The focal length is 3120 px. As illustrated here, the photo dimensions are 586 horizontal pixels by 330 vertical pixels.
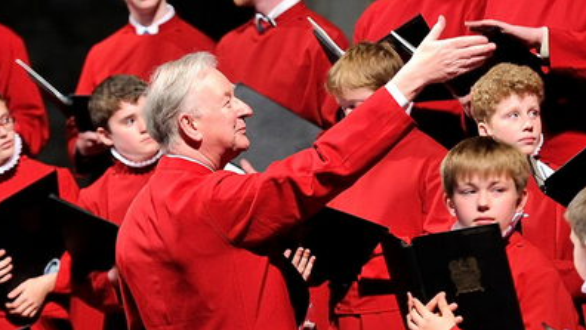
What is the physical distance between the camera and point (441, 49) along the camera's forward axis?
695cm

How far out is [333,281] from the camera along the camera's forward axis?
9007 millimetres

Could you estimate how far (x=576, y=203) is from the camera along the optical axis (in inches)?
283

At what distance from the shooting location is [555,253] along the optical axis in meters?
9.35

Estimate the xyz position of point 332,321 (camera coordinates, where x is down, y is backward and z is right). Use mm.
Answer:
(497, -9888, 124)

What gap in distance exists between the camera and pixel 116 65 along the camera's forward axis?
1262 centimetres

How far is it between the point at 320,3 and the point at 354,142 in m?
8.91

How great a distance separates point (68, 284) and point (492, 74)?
1835mm

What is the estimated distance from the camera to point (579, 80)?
9.92 metres

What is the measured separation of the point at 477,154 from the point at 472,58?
1.26 metres

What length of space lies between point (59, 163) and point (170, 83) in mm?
14419

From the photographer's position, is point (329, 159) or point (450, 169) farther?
point (450, 169)

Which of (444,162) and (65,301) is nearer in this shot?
(444,162)

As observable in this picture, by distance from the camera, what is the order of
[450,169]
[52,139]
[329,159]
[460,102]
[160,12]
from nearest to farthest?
[329,159] → [450,169] → [460,102] → [160,12] → [52,139]

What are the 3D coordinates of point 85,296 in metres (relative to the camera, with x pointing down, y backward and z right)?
(0.43, -10.29, -0.69)

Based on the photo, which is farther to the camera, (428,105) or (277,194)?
(428,105)

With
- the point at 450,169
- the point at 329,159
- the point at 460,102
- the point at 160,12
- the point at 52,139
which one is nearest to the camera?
the point at 329,159

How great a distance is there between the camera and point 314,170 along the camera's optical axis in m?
6.95

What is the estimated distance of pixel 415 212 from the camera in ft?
31.7

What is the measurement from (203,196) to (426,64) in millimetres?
617

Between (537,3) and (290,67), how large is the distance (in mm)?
1323

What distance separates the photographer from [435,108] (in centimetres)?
1053

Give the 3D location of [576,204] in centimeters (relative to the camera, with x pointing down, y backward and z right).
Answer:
(9, -717, 65)
